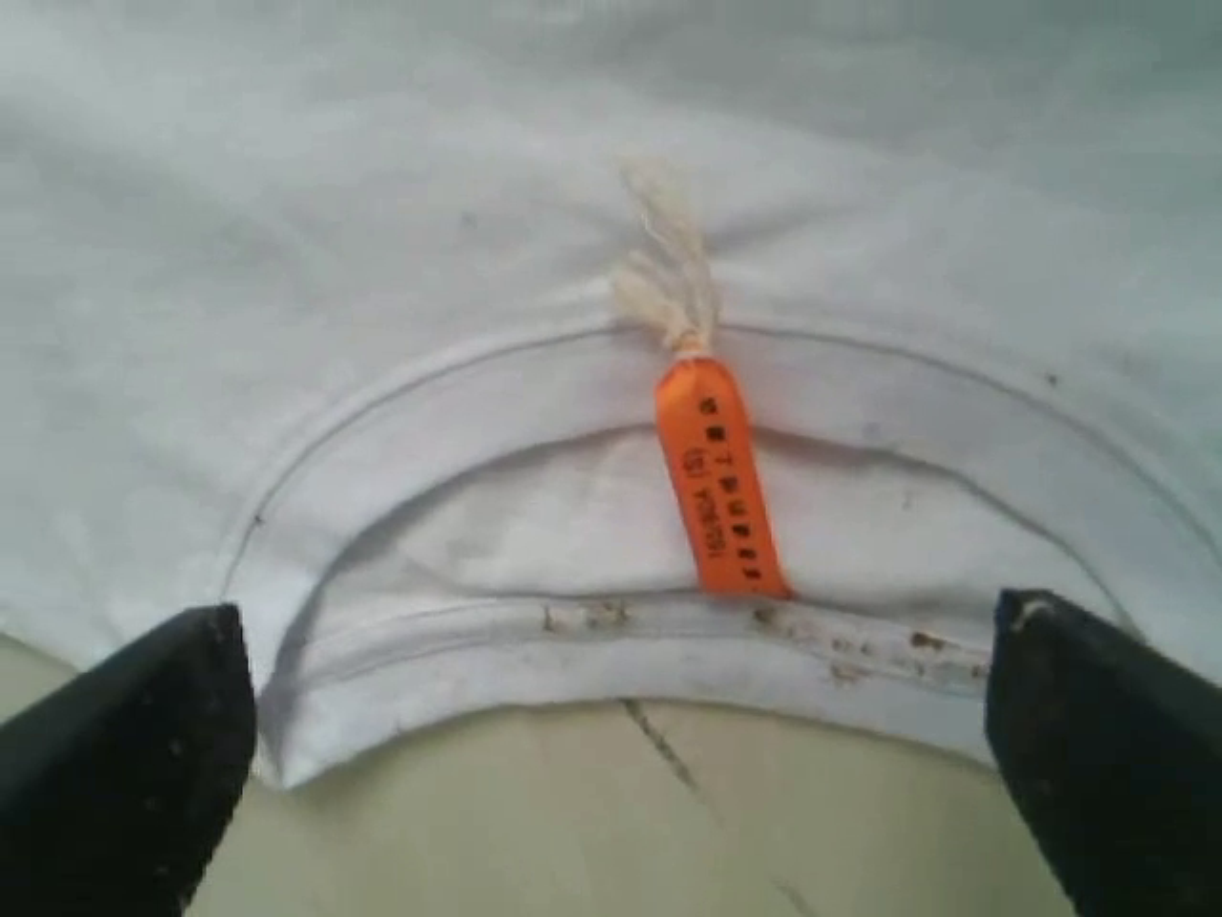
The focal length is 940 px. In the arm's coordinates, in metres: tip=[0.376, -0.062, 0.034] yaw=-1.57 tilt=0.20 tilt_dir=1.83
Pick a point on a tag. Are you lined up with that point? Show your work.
Tag: at (720, 478)
Going straight down, the gripper lands at: (667, 501)
Offset right in the image ≈ 0.009 m
Offset up in the image ≈ 0.011 m
Image right, in the arm's axes = (cos(yaw), sin(yaw)) = (cos(-1.57), sin(-1.57)) = (0.001, -1.000)
Image up, in the arm's axes = (-sin(yaw), cos(yaw)) = (1.000, 0.001)
Move = offset right × image right + offset up × image up = 0.009 × (0.001, -1.000) + 0.011 × (1.000, 0.001) = (0.011, -0.009) m
Goal = tip + move = (0.376, -0.062) + (0.011, -0.009) = (0.387, -0.071) m
Length of the move = √(0.011² + (-0.009)²) = 0.014 m
Lined up (within 0.02 m)? 0.014 < 0.02, so yes
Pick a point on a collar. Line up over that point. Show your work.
Collar: at (573, 671)
Going straight down, the gripper lands at: (667, 501)
Offset right in the image ≈ -0.017 m
Offset up in the image ≈ -0.038 m
Image right, in the arm's axes = (cos(yaw), sin(yaw)) = (cos(-1.57), sin(-1.57)) = (0.001, -1.000)
Image up, in the arm's axes = (-sin(yaw), cos(yaw)) = (1.000, 0.001)
Move = offset right × image right + offset up × image up = -0.017 × (0.001, -1.000) + (-0.038) × (1.000, 0.001) = (-0.038, 0.017) m
Goal = tip + move = (0.376, -0.062) + (-0.038, 0.017) = (0.338, -0.045) m
Length of the move = √((-0.038)² + 0.017²) = 0.042 m
Lined up to begin with (within 0.02 m)? 0.042 ≥ 0.02, so no
